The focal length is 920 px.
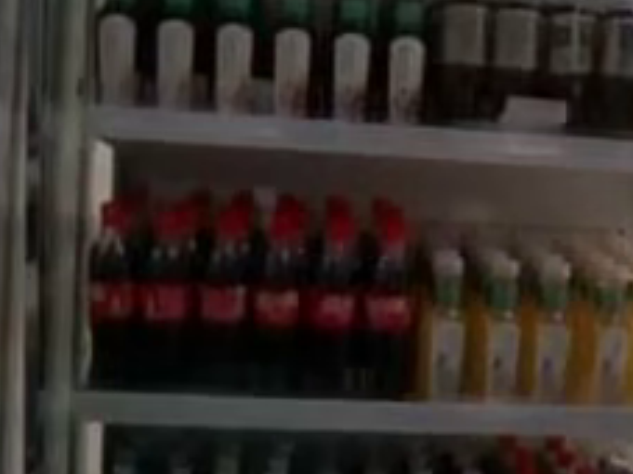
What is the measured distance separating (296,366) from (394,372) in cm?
12.8

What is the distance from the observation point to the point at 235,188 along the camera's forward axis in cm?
146.8

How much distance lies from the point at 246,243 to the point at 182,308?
115 mm

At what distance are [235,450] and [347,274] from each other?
13.68 inches

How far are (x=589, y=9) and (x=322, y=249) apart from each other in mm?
469

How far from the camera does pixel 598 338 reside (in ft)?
3.803

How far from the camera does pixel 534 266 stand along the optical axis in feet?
3.925

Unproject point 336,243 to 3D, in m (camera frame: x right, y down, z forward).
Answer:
(0.028, 0.010, 1.174)

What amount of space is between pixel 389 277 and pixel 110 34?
46.0cm

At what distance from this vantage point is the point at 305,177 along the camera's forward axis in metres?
1.474

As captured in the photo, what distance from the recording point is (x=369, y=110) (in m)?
1.211

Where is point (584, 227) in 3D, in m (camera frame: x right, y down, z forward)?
(0.453, -0.016, 1.509)

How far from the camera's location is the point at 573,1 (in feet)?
3.868

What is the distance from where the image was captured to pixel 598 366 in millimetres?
1164

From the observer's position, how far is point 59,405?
1145 millimetres

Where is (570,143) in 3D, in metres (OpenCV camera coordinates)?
(0.325, -0.119, 1.150)

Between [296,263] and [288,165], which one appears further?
[288,165]

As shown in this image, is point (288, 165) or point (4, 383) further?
point (288, 165)

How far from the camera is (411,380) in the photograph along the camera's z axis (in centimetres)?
120.4

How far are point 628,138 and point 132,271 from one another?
671mm
